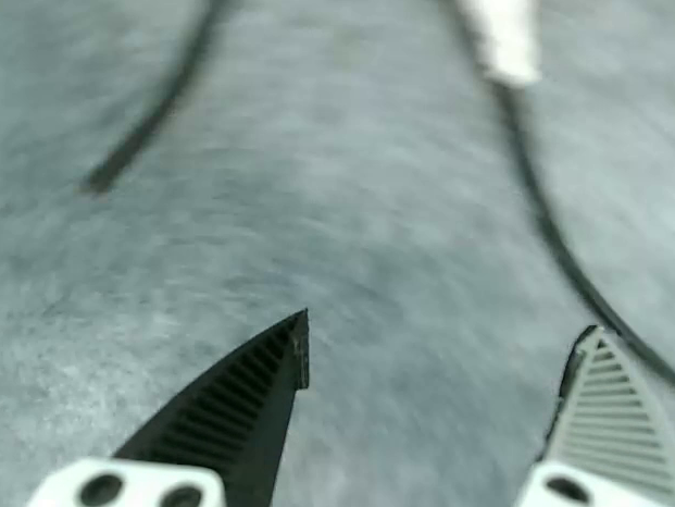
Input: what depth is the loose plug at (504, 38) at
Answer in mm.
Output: 116 mm.
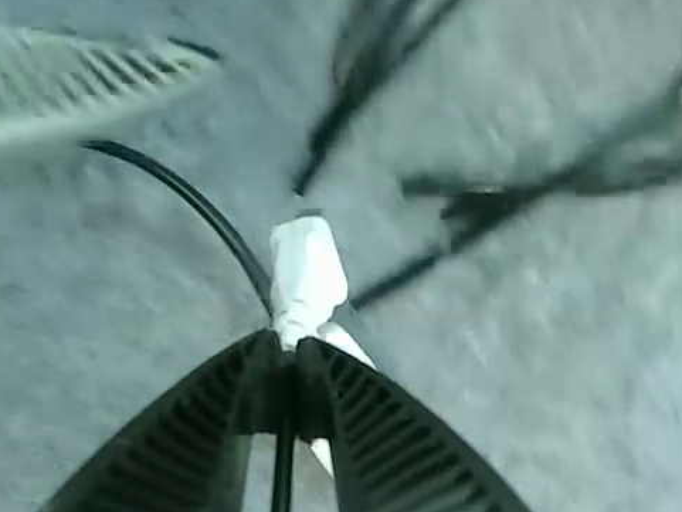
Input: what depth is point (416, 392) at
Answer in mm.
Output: 214 mm.
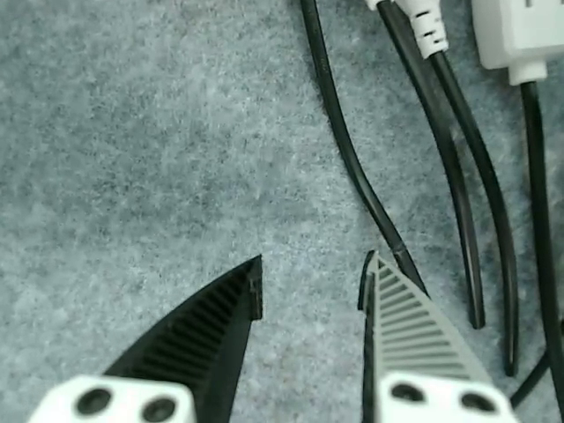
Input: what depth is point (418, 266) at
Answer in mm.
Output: 155 mm.
